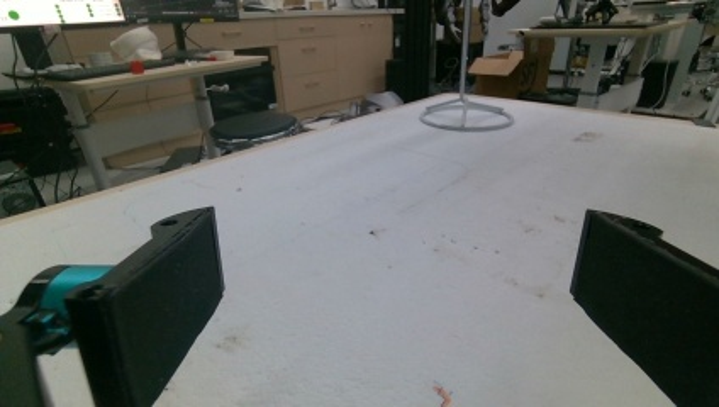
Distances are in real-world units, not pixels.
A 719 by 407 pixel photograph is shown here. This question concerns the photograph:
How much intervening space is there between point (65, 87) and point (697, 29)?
394.9 centimetres

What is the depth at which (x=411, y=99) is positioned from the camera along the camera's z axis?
1.877m

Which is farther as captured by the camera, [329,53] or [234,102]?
[329,53]

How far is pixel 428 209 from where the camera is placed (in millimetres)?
310

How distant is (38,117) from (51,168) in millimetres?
296

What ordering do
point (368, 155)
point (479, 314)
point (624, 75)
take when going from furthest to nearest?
point (624, 75) > point (368, 155) > point (479, 314)

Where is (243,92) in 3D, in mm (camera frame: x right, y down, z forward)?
(-863, -824, 2723)

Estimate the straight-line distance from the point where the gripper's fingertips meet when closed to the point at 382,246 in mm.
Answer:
151

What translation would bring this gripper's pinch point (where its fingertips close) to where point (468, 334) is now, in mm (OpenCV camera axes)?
(46, 60, 75)

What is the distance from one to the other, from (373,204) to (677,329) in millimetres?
263

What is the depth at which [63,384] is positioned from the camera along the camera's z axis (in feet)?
0.561

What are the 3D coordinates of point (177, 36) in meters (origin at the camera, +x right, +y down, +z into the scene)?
(-0.893, -0.818, 1.788)

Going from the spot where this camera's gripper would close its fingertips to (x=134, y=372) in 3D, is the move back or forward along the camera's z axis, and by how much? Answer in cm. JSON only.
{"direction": "back", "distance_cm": 5.7}

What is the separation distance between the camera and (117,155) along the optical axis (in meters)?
2.233

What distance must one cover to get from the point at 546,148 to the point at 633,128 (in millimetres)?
169

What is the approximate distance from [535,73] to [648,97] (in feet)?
4.402

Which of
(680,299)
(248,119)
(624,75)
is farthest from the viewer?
(624,75)

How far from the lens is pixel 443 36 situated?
352.7cm

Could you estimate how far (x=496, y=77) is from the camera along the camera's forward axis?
2122 millimetres

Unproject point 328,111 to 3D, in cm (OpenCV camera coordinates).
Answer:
(-27.4, -80.2, 319.3)

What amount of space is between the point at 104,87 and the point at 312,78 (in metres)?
1.976

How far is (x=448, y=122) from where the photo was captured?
54.6cm

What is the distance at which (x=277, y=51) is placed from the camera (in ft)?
8.862

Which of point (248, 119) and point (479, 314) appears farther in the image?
point (248, 119)

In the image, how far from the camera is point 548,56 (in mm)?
2248

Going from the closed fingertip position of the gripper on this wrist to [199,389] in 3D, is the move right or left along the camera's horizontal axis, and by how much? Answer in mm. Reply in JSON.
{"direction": "left", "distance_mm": 83}

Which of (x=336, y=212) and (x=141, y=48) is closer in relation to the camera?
(x=336, y=212)
